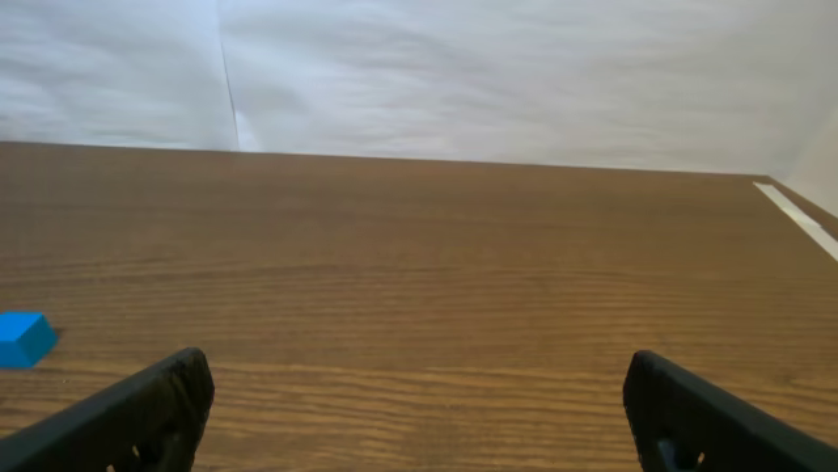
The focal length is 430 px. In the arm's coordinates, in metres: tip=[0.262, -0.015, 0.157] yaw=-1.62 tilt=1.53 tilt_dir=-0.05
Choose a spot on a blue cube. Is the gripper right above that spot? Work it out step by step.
Blue cube: pixel (28, 334)
Spot straight below the gripper: below the image
Gap right in the image ≈ -0.262 m
Gap up in the image ≈ 0.142 m
Image right, in the arm's axes = (cos(yaw), sin(yaw)) = (cos(-1.62), sin(-1.62)) = (-0.049, -0.999)
Image up, in the arm's axes = (-sin(yaw), cos(yaw)) = (0.999, -0.049)
Move = gap right · image right + gap up · image up = -0.262 · (-0.049, -0.999) + 0.142 · (0.999, -0.049) = (0.155, 0.255) m
New position = tip + move = (0.262, -0.015) + (0.155, 0.255) = (0.417, 0.240) m
Length of the move = √(0.155² + 0.255²) = 0.298 m
Lined up (within 0.02 m)? 0.298 ≥ 0.02, so no
